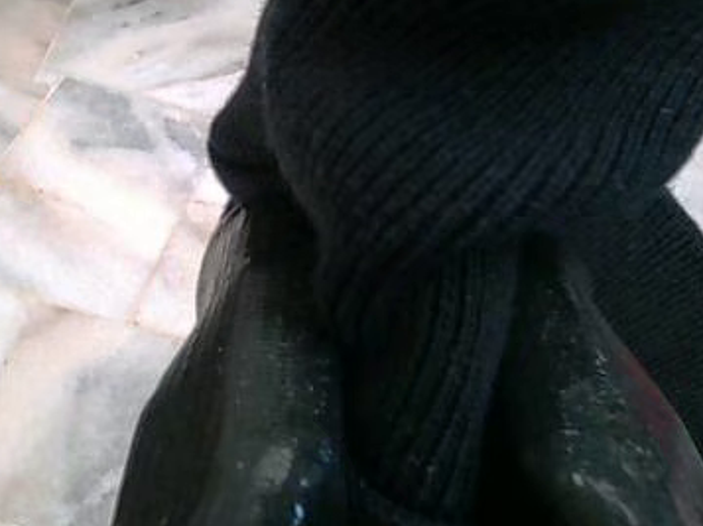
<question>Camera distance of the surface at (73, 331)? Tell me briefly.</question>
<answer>36.8 inches or so.</answer>
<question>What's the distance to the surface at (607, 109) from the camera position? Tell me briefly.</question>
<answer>About 2.4 inches.</answer>
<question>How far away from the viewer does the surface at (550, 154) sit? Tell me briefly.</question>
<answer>2.4 inches, roughly.</answer>
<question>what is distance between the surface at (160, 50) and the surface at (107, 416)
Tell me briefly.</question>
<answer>About 23.2 inches.</answer>
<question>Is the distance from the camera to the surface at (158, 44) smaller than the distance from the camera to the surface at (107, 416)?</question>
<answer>no</answer>
